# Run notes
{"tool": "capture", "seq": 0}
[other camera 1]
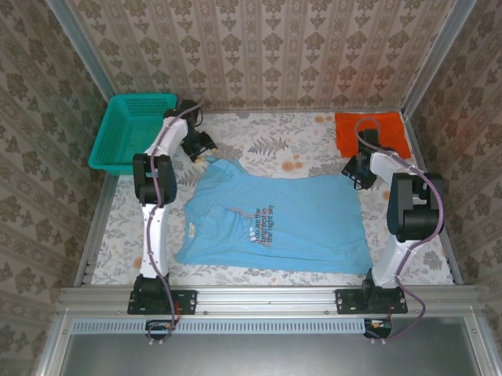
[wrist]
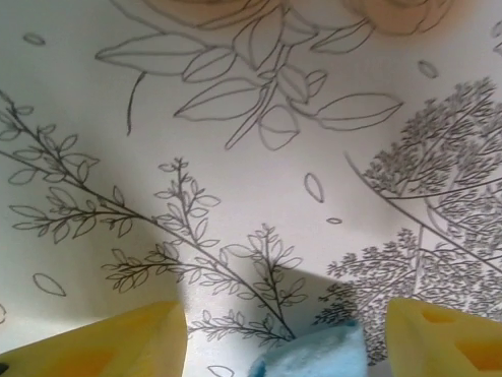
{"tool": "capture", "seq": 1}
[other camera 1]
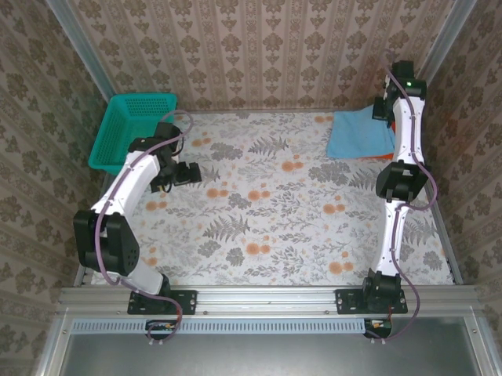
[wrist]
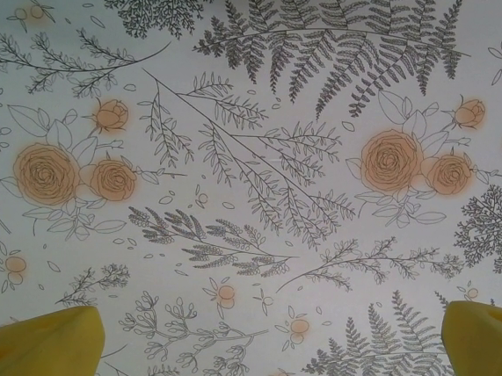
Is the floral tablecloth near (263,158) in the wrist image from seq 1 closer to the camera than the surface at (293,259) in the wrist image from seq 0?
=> no
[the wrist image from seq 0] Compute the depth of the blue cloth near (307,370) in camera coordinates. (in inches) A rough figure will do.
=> 4 in
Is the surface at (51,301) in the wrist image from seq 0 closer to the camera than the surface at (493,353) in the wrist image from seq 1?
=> no
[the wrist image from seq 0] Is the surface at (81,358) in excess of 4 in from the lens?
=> no
